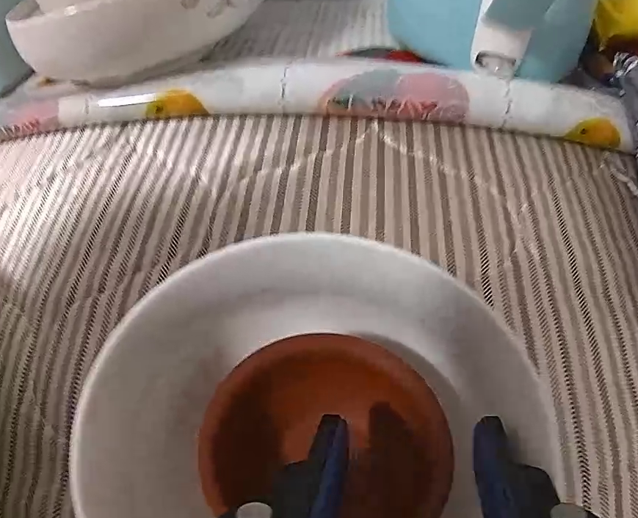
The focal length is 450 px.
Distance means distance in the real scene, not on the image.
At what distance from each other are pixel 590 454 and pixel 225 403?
0.455 feet

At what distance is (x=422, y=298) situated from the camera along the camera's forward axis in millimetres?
125

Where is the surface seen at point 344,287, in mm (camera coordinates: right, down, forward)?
(8, 8, 132)

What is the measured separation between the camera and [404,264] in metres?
0.124

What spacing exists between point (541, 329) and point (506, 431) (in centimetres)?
8.4

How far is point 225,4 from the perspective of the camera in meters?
0.233

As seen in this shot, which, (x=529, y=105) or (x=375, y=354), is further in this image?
(x=529, y=105)

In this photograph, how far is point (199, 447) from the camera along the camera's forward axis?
12.0 centimetres

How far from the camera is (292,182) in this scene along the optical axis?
0.222 meters

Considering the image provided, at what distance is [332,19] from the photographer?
33.4 cm

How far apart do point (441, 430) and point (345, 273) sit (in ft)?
0.172

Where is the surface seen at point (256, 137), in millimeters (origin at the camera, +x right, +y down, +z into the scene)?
(-36, -67, 244)

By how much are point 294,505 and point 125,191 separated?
0.649 feet

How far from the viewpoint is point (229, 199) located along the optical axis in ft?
0.713

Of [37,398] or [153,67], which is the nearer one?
[37,398]

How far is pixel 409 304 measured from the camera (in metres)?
0.127

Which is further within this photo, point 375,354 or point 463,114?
point 463,114

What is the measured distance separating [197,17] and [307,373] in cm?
20.9

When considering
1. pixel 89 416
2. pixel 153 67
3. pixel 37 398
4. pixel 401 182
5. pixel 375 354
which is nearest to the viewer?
pixel 89 416

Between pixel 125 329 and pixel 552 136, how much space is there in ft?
0.819

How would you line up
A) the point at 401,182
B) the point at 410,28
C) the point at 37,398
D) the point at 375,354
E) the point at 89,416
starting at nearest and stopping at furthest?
1. the point at 89,416
2. the point at 375,354
3. the point at 37,398
4. the point at 401,182
5. the point at 410,28

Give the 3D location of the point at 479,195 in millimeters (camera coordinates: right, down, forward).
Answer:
(80, -34, 218)

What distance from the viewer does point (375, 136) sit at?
244mm
